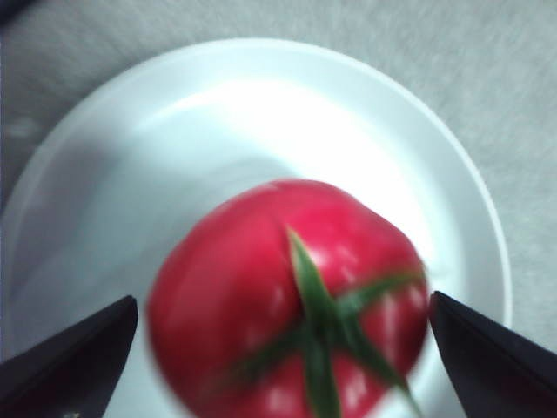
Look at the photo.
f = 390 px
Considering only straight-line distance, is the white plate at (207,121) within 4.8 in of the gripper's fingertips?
yes
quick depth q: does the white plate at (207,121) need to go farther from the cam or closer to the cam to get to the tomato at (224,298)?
closer
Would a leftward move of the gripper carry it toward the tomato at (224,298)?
yes
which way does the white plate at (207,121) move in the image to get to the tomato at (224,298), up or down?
down
